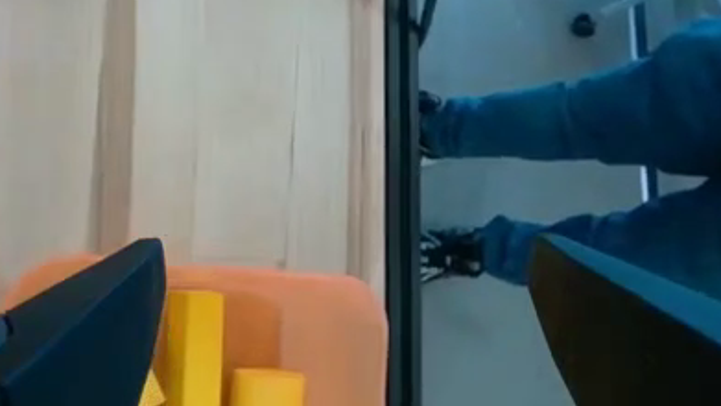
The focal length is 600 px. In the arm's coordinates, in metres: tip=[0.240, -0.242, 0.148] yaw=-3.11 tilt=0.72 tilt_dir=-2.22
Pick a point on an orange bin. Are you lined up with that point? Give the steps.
Orange bin: at (330, 322)
Where the gripper would land if it went straight down: (133, 270)
Offset right in the image ≈ 0.093 m
Offset up in the image ≈ -0.024 m
Image right, in the arm's axes = (cos(yaw), sin(yaw)) = (cos(-3.11), sin(-3.11)) = (-1.000, -0.032)
Image up, in the arm's axes = (-sin(yaw), cos(yaw)) = (0.032, -1.000)
Move = offset right × image right + offset up × image up = 0.093 × (-1.000, -0.032) + (-0.024) × (0.032, -1.000) = (-0.094, 0.021) m
Goal = tip + move = (0.240, -0.242) + (-0.094, 0.021) = (0.146, -0.221) m
Length of the move = √((-0.094)² + 0.021²) = 0.096 m
Lined up (within 0.02 m)? 0.096 ≥ 0.02, so no
